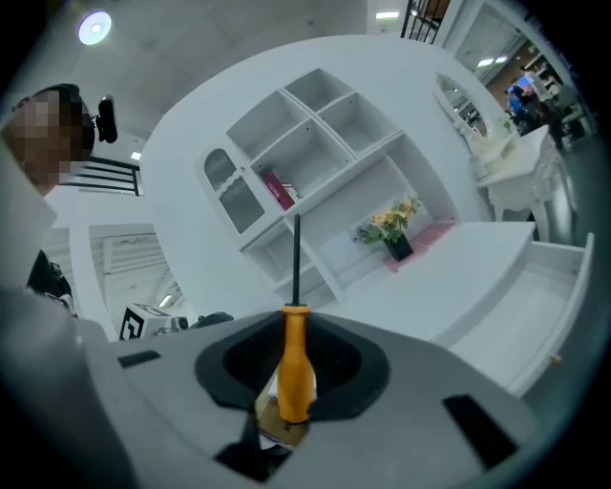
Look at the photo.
Can you tell me whether the spot at column 210, row 322 or the spot at column 420, row 284 is closer to the camera? Tell me briefly. -> Looks like the spot at column 420, row 284.
how far away is the spot at column 169, row 283 from the spot at column 414, row 172
A rough figure will do. Tell me briefly. -> 471cm
depth of the spot at column 169, row 283
A rough figure will do. Tell me briefly. -> About 284cm.
Where along the depth axis is the spot at column 394, row 191, counting from the camera? A rough figure will do. Tell me briefly. -> Around 73cm.
How far does the camera sit from the spot at column 365, row 301? A rough figure will do. Answer in a sentence. -> It's roughly 56cm from the lens.
